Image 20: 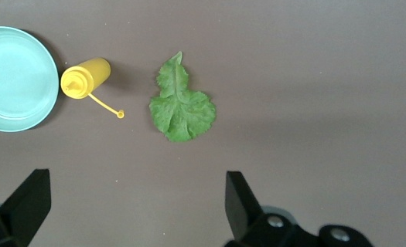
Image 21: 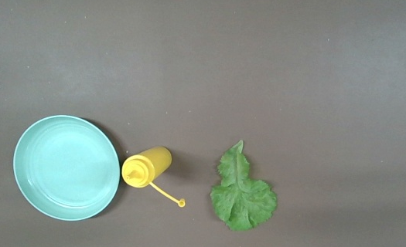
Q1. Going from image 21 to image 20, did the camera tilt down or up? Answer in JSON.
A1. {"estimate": "down"}

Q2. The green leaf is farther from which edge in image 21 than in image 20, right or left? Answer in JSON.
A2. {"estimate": "left"}

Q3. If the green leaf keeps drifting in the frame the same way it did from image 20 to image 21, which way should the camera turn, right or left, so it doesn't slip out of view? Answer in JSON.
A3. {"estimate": "right"}

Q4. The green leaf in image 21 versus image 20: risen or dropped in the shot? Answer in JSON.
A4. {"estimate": "dropped"}

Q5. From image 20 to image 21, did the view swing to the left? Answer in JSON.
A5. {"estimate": "yes"}

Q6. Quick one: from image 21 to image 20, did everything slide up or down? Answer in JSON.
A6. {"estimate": "up"}

